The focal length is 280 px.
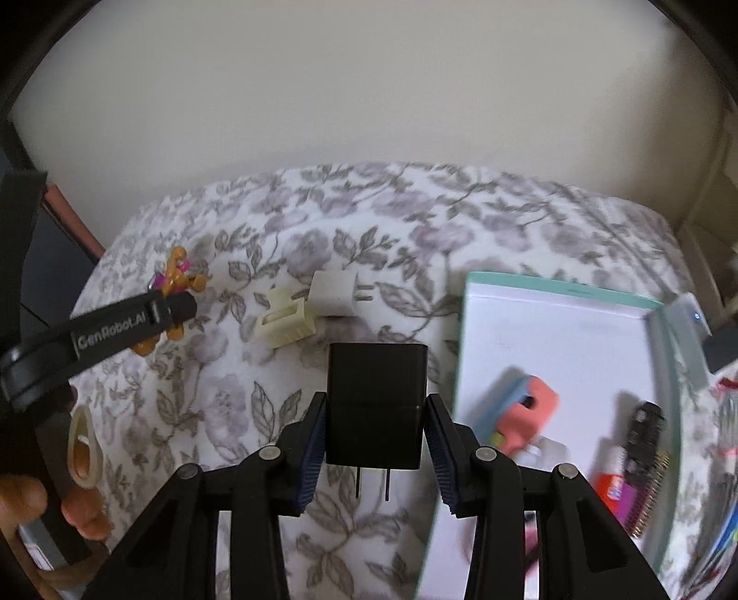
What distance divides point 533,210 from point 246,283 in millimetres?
364

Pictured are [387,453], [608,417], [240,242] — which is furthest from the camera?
[240,242]

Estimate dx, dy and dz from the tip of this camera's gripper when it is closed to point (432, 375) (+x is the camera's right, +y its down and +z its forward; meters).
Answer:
(0.046, 0.004, 0.098)

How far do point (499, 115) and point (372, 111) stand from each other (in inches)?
7.17

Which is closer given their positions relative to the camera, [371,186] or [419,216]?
[419,216]

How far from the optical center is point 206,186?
19.30 inches

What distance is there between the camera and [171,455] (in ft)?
0.733

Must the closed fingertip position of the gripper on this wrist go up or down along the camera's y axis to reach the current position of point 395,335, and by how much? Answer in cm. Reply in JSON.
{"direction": "up", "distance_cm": 2.7}

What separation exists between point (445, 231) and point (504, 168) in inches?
7.27

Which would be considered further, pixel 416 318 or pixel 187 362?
pixel 187 362

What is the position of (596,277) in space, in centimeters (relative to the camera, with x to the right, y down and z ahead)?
(24.4, -5.3, 23.9)

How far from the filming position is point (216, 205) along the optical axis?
0.430 metres

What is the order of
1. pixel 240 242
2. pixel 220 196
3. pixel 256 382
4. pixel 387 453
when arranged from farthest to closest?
pixel 220 196
pixel 240 242
pixel 256 382
pixel 387 453

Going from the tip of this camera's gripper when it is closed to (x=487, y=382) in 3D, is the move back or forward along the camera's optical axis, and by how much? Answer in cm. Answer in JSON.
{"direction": "forward", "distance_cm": 8.4}

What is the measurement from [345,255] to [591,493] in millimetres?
295

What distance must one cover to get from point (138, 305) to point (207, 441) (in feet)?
0.655

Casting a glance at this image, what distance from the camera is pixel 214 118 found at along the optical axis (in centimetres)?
36.3

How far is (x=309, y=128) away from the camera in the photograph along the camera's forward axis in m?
0.372

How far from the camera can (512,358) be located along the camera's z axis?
0.716ft

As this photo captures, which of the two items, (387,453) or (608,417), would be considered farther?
(608,417)

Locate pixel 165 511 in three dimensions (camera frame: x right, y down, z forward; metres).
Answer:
(-0.053, 0.047, 0.045)

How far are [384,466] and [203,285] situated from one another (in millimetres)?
156

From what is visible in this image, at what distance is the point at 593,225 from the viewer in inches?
10.69

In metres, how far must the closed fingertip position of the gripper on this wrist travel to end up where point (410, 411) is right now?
0.028

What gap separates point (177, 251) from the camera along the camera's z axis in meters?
0.163

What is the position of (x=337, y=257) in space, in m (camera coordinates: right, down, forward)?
(-0.041, -0.075, 0.305)

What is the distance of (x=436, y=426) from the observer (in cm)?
9.1
